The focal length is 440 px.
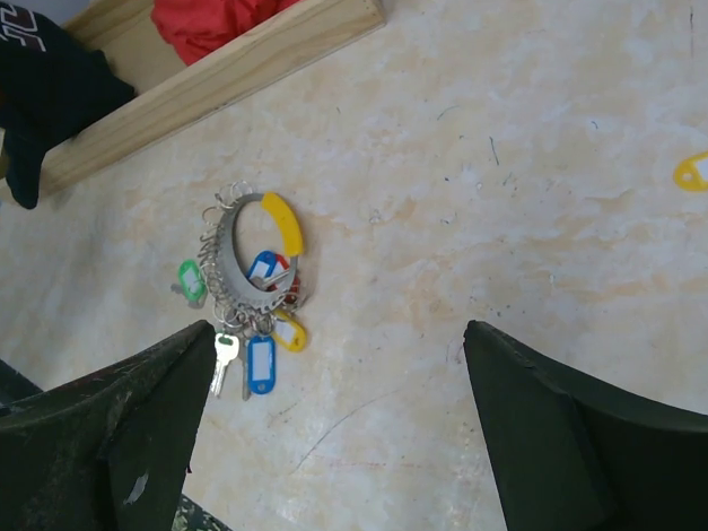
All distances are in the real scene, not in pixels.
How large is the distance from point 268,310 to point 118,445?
287 mm

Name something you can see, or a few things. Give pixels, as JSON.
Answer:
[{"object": "keyring", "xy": [233, 269]}]

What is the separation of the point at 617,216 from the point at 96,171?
58.1cm

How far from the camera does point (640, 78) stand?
288 mm

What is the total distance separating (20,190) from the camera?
0.56 m

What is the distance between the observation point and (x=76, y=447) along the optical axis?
71mm

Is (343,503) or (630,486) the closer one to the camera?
(630,486)

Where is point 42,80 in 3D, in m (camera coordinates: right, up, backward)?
(-0.343, 0.203, -0.484)

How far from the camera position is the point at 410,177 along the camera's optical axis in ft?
1.15

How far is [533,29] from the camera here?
1.096 feet

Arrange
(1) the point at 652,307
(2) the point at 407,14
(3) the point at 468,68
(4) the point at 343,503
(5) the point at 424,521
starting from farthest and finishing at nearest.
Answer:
(2) the point at 407,14 > (3) the point at 468,68 > (4) the point at 343,503 > (5) the point at 424,521 > (1) the point at 652,307

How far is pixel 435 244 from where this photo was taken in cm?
32.4

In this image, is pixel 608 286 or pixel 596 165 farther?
pixel 596 165

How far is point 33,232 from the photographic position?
608mm

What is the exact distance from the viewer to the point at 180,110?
478mm

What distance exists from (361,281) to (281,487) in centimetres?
16.6

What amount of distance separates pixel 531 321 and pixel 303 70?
324 millimetres

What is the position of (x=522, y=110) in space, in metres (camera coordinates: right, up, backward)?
(0.122, 0.113, -0.321)
